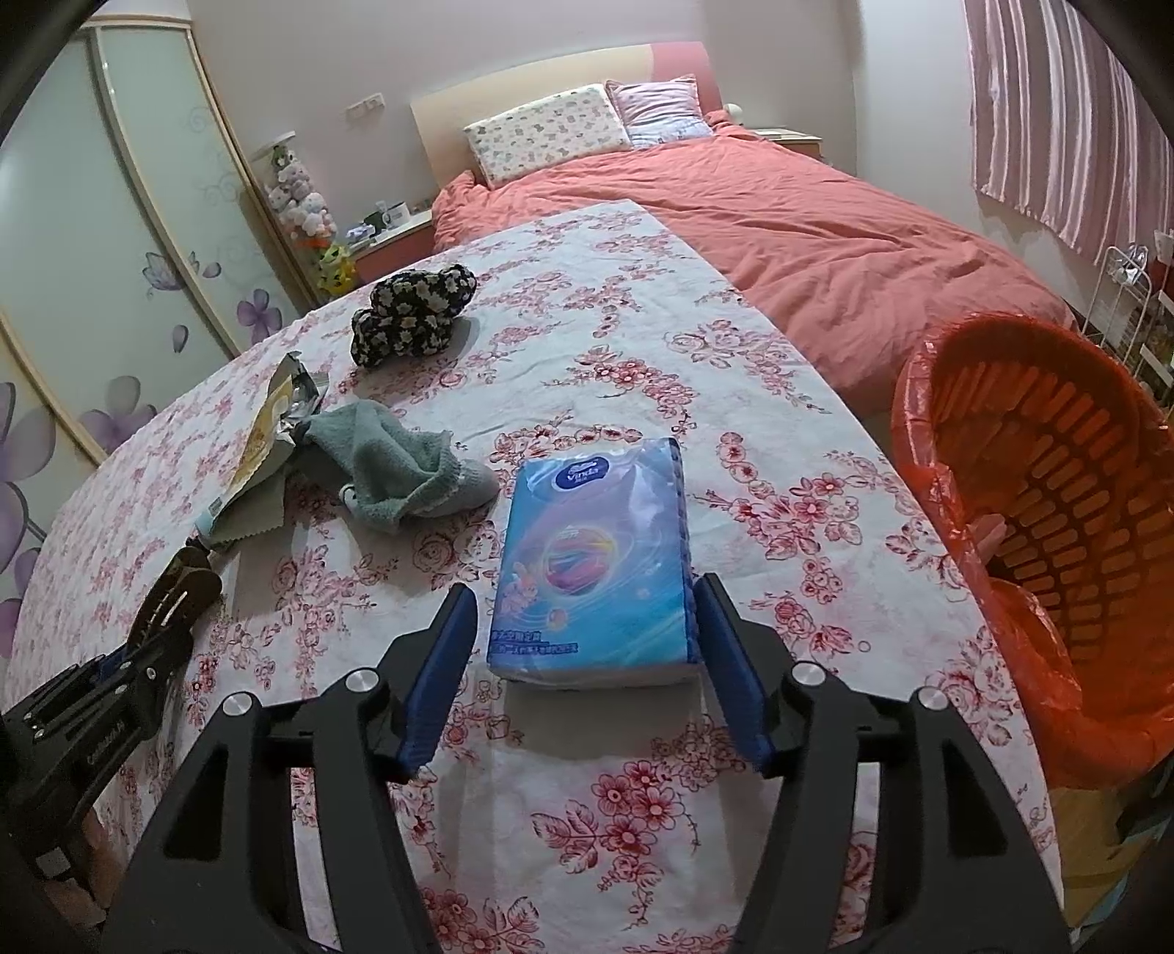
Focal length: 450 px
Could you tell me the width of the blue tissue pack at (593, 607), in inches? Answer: 2.0 in
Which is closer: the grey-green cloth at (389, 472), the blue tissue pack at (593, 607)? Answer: The blue tissue pack
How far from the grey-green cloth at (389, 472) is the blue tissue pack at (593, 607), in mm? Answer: 90 mm
